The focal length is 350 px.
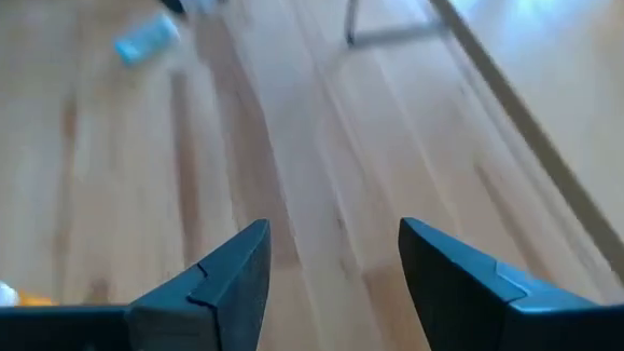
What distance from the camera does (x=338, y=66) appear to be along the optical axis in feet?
1.237

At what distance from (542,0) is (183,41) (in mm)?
336

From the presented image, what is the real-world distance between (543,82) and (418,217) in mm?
147

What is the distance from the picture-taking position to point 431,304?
0.085m

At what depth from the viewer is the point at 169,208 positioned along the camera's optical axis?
290mm

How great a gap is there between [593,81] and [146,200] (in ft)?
1.037

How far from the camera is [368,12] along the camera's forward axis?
0.422 metres

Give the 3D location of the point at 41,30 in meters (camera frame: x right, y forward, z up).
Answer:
(-0.304, 0.382, 0.162)

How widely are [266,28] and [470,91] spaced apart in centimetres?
23.7

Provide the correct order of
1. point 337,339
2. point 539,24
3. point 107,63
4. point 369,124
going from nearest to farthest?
point 539,24, point 337,339, point 369,124, point 107,63

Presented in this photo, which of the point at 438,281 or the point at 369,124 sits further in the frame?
the point at 369,124

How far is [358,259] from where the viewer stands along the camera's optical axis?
10.92 inches

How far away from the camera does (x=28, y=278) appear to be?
0.845 ft

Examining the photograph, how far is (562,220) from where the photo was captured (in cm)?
30.2

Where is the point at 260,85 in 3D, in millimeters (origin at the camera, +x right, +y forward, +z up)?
(-53, 359, 93)

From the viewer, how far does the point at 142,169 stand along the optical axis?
1.006ft

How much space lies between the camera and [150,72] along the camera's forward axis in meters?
0.361

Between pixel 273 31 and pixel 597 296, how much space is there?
15.49 inches

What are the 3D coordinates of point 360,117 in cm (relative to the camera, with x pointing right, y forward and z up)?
(4.8, 34.6, 5.8)

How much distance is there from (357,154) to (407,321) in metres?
0.145

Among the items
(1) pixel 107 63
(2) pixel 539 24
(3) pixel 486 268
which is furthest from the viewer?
(1) pixel 107 63

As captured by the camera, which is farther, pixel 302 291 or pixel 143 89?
pixel 143 89

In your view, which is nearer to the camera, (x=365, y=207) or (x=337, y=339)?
(x=337, y=339)
